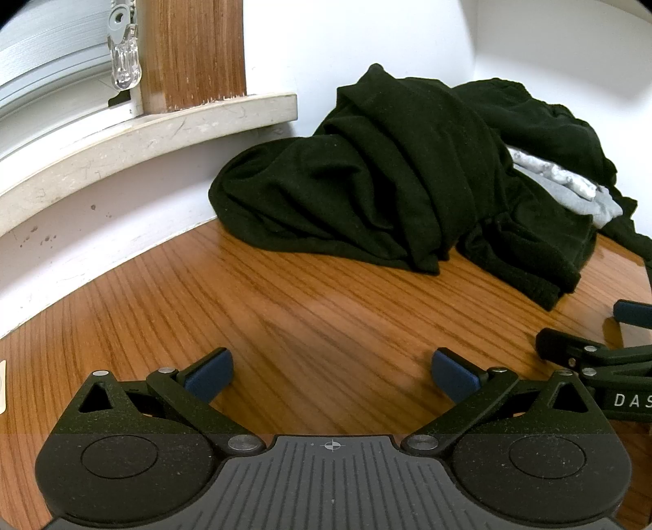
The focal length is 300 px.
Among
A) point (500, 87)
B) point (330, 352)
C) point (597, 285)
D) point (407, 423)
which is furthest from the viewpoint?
point (500, 87)

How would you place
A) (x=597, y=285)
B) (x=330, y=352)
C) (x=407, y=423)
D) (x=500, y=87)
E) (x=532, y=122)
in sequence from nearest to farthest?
(x=407, y=423) < (x=330, y=352) < (x=597, y=285) < (x=532, y=122) < (x=500, y=87)

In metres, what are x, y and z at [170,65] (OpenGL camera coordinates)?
(-0.126, 0.157, -0.163)

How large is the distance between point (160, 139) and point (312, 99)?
176 mm

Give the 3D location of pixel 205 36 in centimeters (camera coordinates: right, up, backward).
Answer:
(-10.1, 18.2, -16.4)

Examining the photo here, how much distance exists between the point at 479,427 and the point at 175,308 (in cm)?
18.7

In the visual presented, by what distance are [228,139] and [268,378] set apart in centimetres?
20.8

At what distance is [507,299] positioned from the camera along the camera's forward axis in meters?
0.195

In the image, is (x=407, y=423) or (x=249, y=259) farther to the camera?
(x=249, y=259)

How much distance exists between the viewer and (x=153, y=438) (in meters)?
0.054

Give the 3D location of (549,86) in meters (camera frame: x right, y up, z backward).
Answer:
(0.460, 0.411, -0.451)

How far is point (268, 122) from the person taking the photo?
8.76 inches

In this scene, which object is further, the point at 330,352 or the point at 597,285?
the point at 597,285

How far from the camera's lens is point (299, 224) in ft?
0.745

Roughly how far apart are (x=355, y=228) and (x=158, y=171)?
0.552ft

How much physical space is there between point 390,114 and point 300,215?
0.102m

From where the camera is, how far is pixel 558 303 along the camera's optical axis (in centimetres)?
19.0

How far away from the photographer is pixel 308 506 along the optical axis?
41 mm

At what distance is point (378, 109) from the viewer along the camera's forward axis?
0.205 metres

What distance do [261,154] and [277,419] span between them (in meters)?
0.216

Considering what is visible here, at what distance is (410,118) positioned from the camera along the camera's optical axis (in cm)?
20.2

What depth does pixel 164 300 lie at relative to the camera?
187mm

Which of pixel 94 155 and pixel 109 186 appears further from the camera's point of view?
pixel 109 186
